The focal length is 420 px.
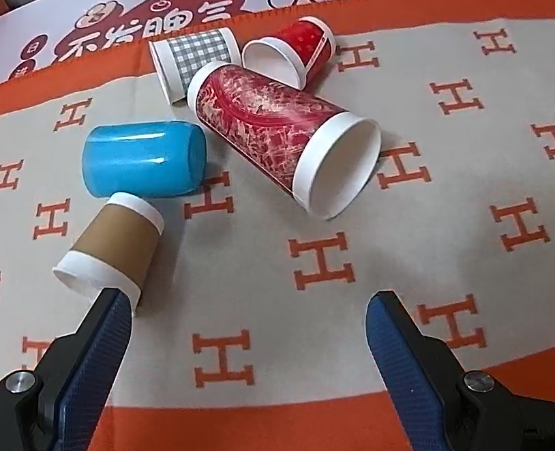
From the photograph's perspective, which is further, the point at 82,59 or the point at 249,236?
the point at 82,59

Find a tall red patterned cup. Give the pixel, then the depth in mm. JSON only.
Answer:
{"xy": [283, 138], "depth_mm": 320}

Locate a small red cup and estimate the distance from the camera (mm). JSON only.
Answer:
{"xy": [292, 50], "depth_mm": 387}

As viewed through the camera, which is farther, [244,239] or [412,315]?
[244,239]

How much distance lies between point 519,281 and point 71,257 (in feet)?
1.223

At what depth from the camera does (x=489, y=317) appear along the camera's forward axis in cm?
30.6

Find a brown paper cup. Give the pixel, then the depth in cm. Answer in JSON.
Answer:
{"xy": [109, 251], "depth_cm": 31.5}

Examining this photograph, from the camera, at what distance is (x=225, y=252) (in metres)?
0.371

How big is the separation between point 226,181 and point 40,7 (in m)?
0.675

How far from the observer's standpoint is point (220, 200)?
1.300 feet

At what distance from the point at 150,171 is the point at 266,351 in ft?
0.613

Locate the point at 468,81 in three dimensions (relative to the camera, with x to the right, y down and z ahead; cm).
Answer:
(21.8, -15.7, 41.8)

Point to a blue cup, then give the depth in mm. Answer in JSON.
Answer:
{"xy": [144, 158], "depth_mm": 361}

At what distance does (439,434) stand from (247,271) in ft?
0.953

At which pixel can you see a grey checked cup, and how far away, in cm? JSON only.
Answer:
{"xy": [193, 59], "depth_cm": 41.6}

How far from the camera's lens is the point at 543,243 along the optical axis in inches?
12.70

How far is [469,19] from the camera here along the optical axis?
1.528ft

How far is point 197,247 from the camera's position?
1.238 ft

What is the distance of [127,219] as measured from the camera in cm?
33.5

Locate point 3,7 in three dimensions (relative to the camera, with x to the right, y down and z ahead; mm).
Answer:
(-641, -505, 728)

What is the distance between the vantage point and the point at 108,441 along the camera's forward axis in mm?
302

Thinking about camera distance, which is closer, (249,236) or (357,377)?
(357,377)
